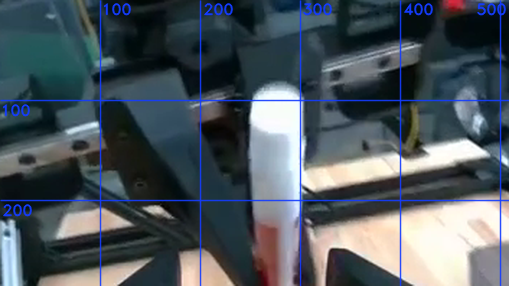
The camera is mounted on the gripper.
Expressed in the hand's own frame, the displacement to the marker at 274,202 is 2mm right, 20mm up and 10mm back.
